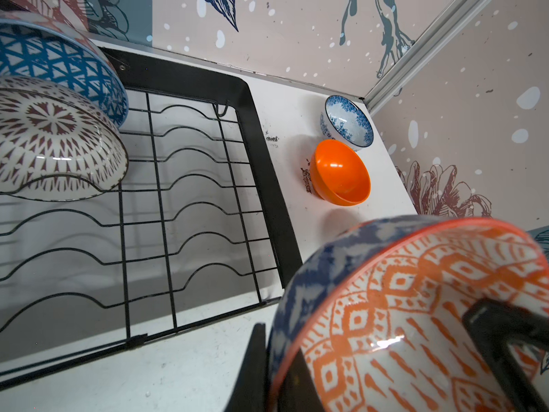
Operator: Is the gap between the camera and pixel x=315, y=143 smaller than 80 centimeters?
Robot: Yes.
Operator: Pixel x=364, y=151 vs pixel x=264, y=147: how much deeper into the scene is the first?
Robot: 23.8 centimeters.
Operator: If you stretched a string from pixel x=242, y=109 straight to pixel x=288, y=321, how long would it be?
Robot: 33.0 centimeters.
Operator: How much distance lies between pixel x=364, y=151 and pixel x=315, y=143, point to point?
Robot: 14.4 centimeters.
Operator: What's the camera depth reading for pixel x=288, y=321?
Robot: 6.8 centimeters.
